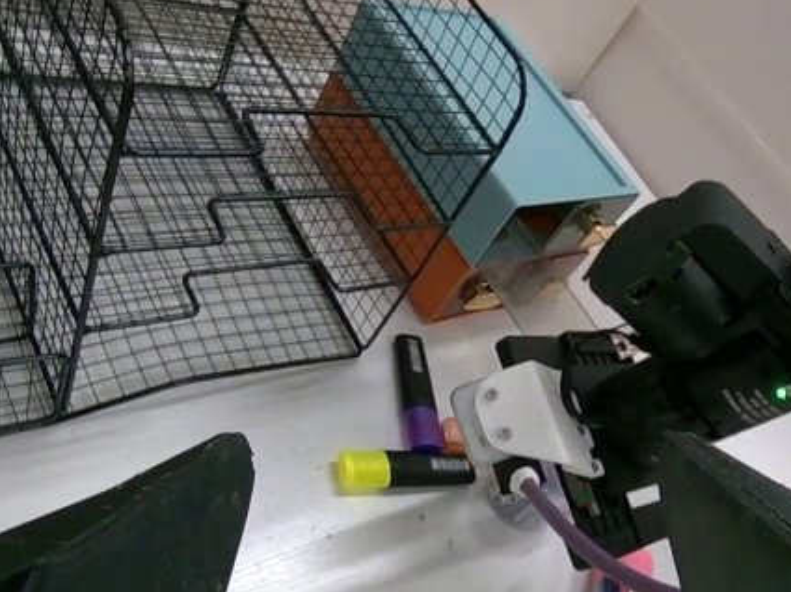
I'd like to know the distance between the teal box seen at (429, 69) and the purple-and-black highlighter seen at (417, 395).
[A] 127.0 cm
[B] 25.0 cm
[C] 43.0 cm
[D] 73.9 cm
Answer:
B
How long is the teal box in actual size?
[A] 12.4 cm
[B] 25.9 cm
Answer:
B
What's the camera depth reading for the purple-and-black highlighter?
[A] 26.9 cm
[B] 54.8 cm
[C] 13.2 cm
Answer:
B
